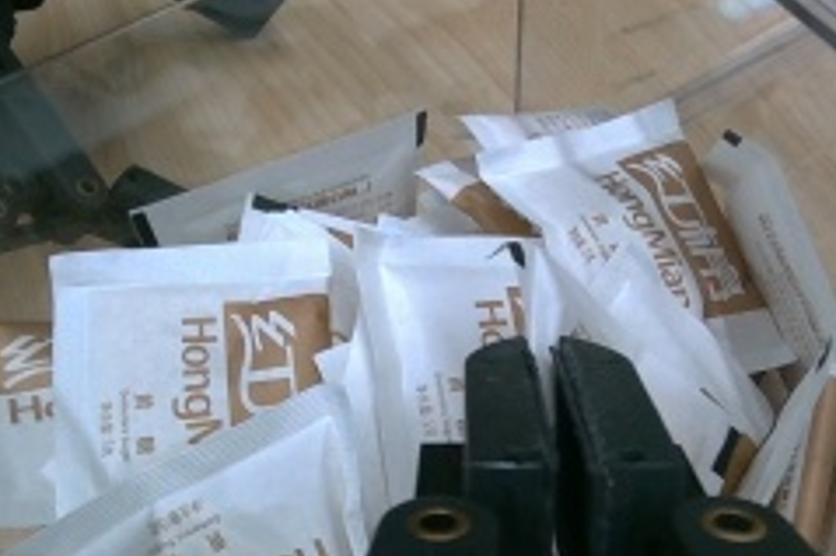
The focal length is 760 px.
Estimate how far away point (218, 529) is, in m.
0.12
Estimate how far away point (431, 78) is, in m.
0.20
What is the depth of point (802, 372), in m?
0.14
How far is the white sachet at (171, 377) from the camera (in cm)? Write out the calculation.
Real size ≈ 4.4 cm
Endpoints: (57, 382), (315, 371)
Apparent size = √((315 − 57)² + (382 − 371)²) = 258 px
Distance from the camera = focal length × real size / apparent size = 760 × 4.4 / 258 = 13.0 cm
